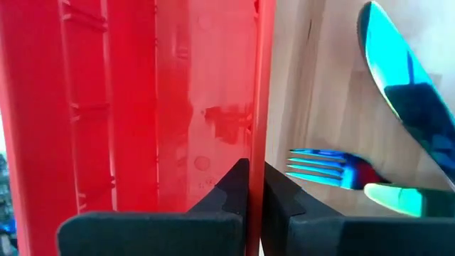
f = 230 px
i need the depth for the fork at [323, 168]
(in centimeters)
I'd say 16.2 centimeters.
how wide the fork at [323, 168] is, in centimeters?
It's about 2.5 centimeters across.
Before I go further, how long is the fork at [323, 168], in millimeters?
Roughly 63 millimeters at its longest.
